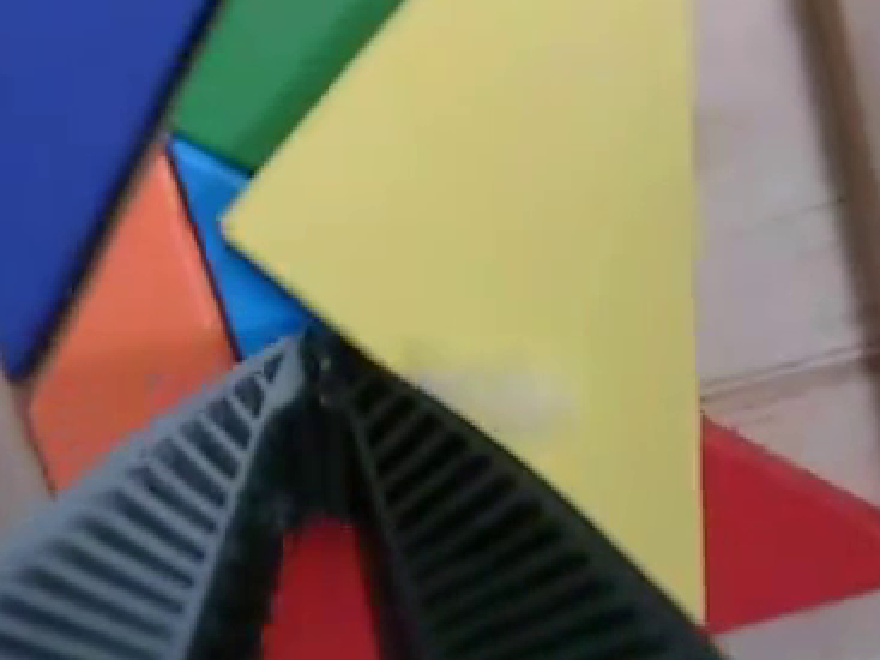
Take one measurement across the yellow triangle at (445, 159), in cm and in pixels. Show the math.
Physical size: about 4.8 cm
Endpoints: (268, 163), (692, 154)
Size in the image = sqrt((692 - 268)^2 + (163 - 154)^2) = 424 px
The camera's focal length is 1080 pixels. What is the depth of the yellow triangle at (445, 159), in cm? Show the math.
Depth = focal length * physical size / size in the image = 1080 * 4.8 / 424 = 12.2 cm
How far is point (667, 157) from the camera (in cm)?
12.4
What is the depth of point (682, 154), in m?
0.124
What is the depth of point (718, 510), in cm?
13.4
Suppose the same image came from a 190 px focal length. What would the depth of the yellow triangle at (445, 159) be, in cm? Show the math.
Depth = focal length * physical size / size in the image = 190 * 4.8 / 424 = 2.2 cm
